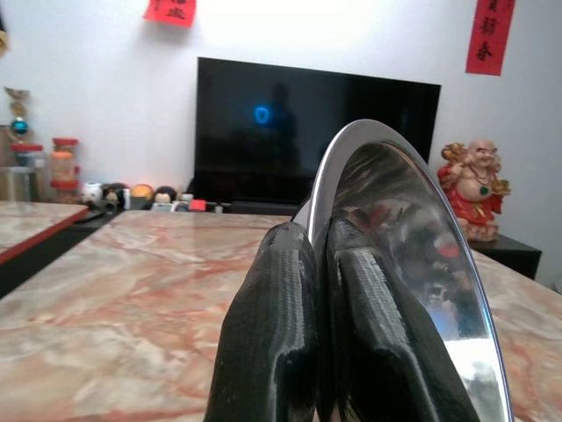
How much farther from the viewer is the spot at x=205, y=286 than the spot at x=357, y=207?
=> 14.1 inches
Of the spot at x=440, y=253 and the spot at x=515, y=286, which has the smaller depth?
=> The spot at x=440, y=253
Estimate the camera's range to the spot at x=125, y=265.
=> 23.1 inches
How far is the spot at x=497, y=384 from where the picture was taken?
=> 7.1 inches
Need depth of the spot at x=487, y=371 from the camera.
=> 7.3 inches
Any idea how far the spot at x=497, y=384 is from the spot at x=515, y=286?
=> 22.4 inches
